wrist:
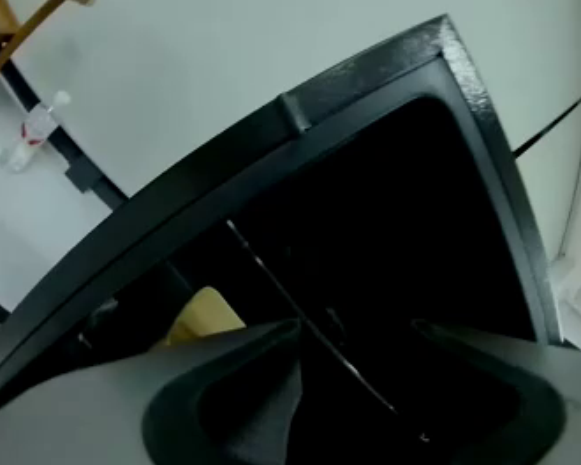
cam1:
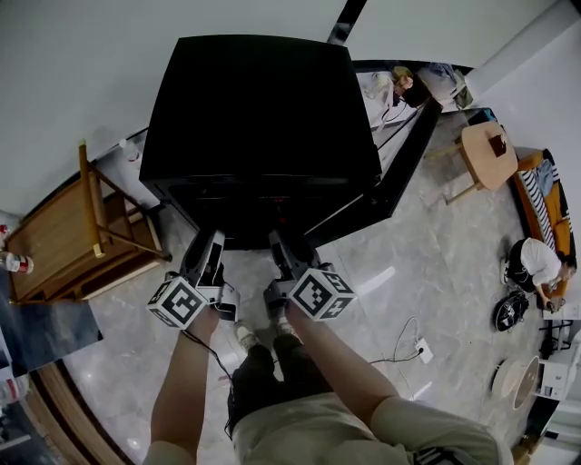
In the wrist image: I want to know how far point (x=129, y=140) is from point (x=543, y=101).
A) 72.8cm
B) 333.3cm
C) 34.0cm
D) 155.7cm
D
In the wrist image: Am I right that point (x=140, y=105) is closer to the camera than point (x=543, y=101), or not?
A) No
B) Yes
B
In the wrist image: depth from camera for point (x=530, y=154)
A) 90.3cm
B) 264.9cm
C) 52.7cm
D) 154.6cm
A
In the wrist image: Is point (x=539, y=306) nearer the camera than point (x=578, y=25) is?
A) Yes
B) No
A
